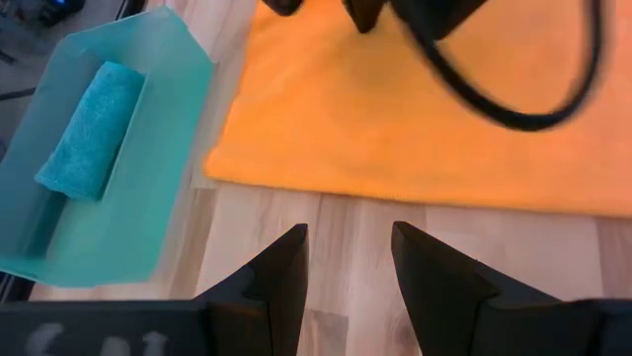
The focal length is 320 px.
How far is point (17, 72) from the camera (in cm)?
238.4
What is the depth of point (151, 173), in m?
0.275
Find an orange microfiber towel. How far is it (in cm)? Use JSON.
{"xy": [348, 124], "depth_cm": 25.1}
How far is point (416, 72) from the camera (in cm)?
24.1
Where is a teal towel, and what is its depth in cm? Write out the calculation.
Pixel: (73, 173)
Endpoints: (63, 193), (134, 71)
Span in pixels = sqrt((134 - 63)^2 + (193 - 71)^2) = 141 px
Physical span: about 15.1 cm
Depth = focal length * physical span / span in pixels = 320 * 15.1 / 141 = 34.3 cm
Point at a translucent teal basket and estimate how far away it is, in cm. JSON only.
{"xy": [102, 250], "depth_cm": 23.4}
